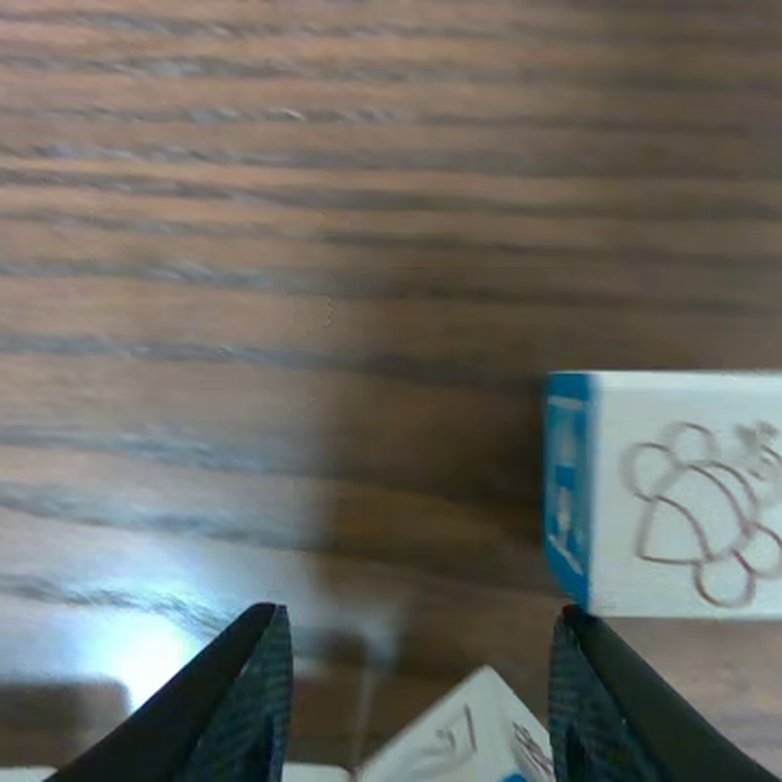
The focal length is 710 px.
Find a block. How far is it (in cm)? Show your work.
Pixel: (696, 459)
Edges: (693, 616), (697, 372)
Size in pixels = sqrt((697 - 693)^2 + (616 - 372)^2) = 244 px
True size ≈ 2.9 cm
Depth = focal length * true size / size in pixels = 710 * 2.9 / 244 = 8.4 cm
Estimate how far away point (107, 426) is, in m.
0.113
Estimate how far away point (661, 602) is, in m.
0.084
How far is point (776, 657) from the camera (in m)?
0.115
